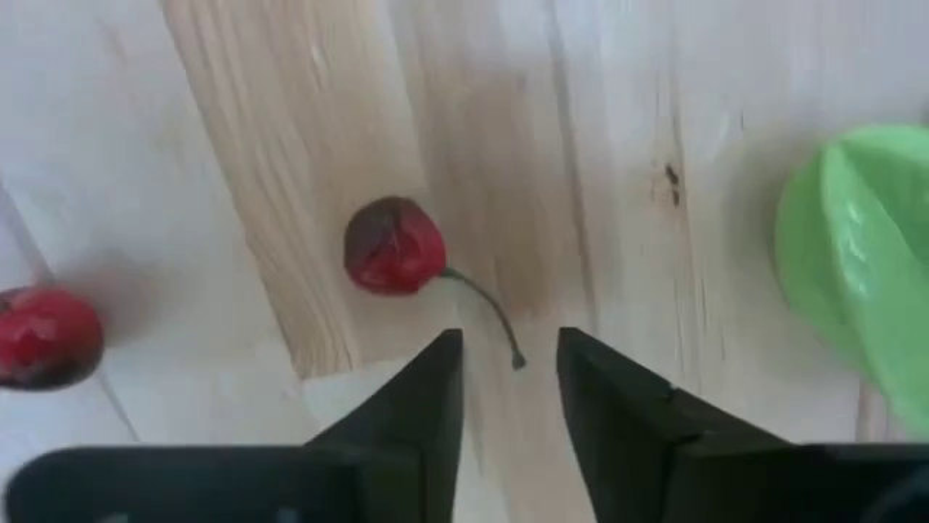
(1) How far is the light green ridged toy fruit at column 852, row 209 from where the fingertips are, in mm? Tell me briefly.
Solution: approx 77 millimeters
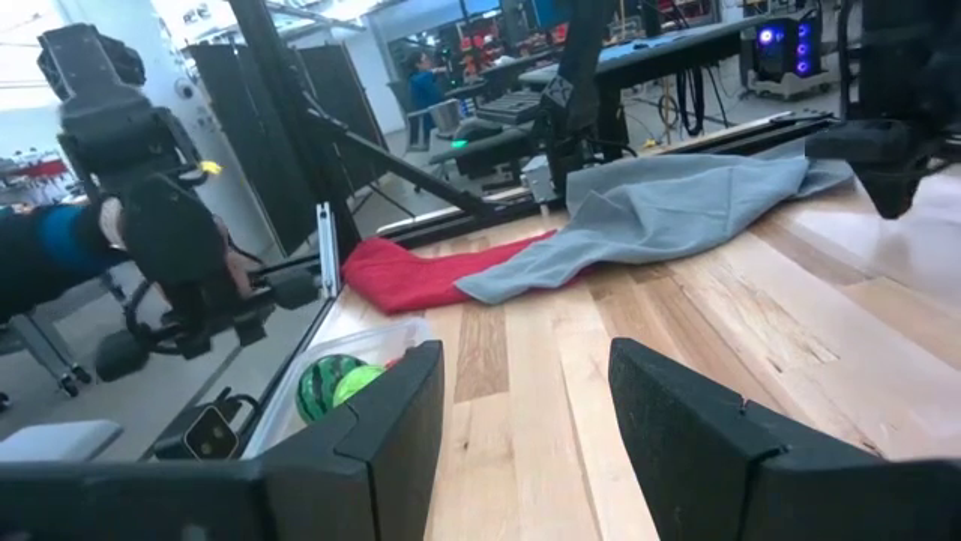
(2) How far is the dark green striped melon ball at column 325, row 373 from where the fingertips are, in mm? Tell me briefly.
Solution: approx 283 millimeters
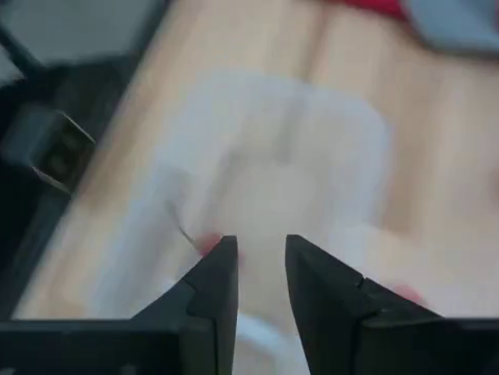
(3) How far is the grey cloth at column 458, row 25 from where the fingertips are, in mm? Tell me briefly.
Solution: approx 252 millimeters
